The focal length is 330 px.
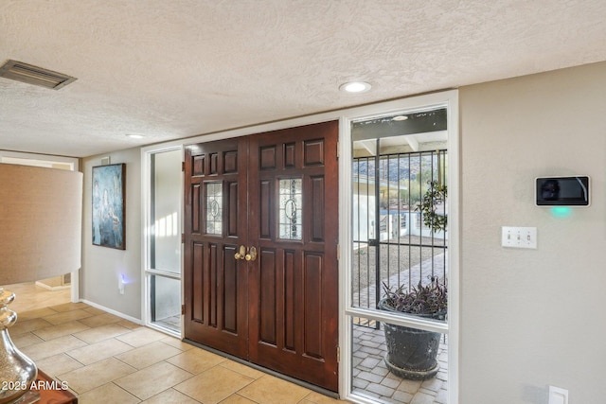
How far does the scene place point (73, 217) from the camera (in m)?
1.17

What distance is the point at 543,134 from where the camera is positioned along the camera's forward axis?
1767 mm

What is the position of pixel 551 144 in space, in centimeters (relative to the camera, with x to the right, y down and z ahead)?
(130, -30, 175)

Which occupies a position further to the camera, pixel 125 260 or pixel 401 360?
pixel 125 260

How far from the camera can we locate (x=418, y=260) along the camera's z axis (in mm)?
3443

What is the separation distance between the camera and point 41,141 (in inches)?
146

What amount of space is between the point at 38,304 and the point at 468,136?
19.7 ft

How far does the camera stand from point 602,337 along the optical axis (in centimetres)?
163

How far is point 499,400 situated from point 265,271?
1816mm

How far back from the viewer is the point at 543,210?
5.79ft

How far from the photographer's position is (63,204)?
113 cm

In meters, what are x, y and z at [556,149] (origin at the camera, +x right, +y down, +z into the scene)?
(1.32, -0.28, 1.74)

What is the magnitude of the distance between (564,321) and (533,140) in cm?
95

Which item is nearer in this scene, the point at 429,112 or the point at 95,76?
the point at 95,76

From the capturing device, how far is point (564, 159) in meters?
1.72

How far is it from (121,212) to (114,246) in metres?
0.50

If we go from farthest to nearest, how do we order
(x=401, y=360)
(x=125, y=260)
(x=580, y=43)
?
(x=125, y=260) → (x=401, y=360) → (x=580, y=43)

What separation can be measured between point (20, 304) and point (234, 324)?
399cm

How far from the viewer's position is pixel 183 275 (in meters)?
3.53

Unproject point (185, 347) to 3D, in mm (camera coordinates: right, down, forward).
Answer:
(-1192, 1474, 3369)

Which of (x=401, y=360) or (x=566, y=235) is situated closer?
(x=566, y=235)

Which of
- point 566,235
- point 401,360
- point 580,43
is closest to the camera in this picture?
point 580,43

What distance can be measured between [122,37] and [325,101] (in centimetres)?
129
